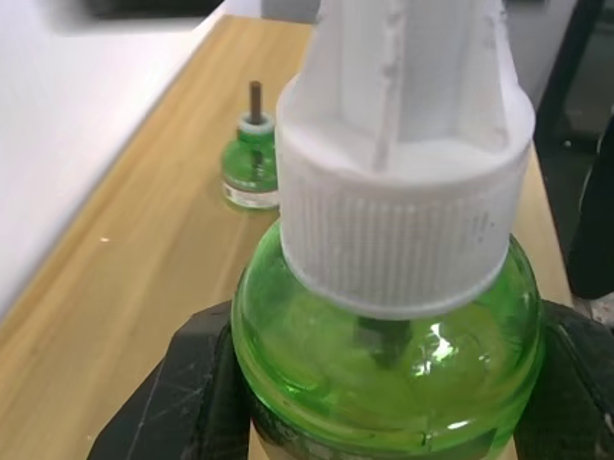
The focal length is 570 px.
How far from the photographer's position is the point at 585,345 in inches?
2.77

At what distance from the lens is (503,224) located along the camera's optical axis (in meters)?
0.060

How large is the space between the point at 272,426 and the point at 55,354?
249mm

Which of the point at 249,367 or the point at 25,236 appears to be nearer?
the point at 249,367

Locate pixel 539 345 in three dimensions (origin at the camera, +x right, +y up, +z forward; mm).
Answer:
(31, -15, 74)

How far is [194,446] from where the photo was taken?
6.0cm

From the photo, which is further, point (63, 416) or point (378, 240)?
point (63, 416)

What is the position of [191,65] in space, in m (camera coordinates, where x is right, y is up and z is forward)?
(-0.102, 0.145, 0.515)

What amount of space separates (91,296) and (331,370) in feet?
0.919

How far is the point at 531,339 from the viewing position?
0.071 m

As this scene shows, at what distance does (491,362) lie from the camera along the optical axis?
67 mm

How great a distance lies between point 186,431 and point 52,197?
0.297 metres

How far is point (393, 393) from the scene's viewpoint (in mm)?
64

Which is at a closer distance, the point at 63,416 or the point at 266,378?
the point at 266,378

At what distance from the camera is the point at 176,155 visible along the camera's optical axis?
1.394 ft

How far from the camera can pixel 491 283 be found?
0.066m

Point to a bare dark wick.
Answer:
(255, 101)
